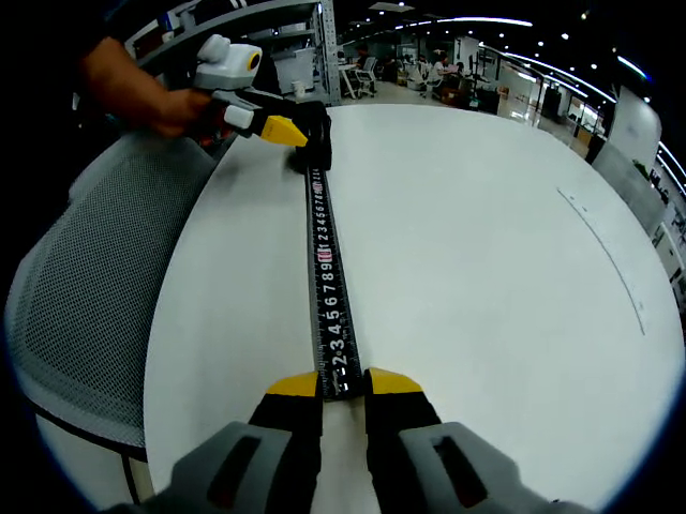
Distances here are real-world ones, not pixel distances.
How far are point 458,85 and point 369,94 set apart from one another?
1843 millimetres

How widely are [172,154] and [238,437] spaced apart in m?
0.38

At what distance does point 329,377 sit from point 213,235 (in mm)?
193

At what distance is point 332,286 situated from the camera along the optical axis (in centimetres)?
15.3

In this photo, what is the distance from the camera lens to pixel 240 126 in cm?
18.1

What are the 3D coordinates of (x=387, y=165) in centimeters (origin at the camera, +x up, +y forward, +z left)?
(13.0, 27.2, -5.4)

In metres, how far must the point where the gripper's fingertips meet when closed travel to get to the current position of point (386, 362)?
0.02

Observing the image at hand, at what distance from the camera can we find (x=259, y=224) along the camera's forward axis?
21.6cm

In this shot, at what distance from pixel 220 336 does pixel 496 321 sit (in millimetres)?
206

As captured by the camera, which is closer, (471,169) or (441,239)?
(441,239)

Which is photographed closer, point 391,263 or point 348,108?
point 391,263

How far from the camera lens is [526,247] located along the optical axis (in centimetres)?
17.8

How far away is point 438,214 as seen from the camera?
0.685ft

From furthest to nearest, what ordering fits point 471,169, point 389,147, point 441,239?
point 389,147 → point 471,169 → point 441,239

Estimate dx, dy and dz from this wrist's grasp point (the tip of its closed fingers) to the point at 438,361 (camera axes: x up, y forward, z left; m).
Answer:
(0.000, 0.002, -0.055)

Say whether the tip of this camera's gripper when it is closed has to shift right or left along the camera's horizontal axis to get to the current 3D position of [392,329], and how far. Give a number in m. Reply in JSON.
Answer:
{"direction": "right", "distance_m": 0.027}

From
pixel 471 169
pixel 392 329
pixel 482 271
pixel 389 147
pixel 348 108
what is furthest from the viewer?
pixel 348 108

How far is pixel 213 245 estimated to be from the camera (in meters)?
0.20

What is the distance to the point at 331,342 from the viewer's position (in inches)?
4.80

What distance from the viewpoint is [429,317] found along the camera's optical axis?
14.6cm

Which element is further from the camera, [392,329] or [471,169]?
[471,169]

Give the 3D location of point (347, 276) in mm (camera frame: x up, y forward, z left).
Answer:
(-9, 171, -1)

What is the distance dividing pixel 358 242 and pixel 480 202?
0.16 metres

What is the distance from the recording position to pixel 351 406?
0.11 meters

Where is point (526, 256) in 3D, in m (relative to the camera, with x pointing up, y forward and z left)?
(0.009, 0.171, -0.178)

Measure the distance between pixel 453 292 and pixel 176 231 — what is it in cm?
32.7

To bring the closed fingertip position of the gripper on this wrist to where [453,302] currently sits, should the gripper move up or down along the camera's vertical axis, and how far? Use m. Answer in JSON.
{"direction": "up", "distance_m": 0.034}
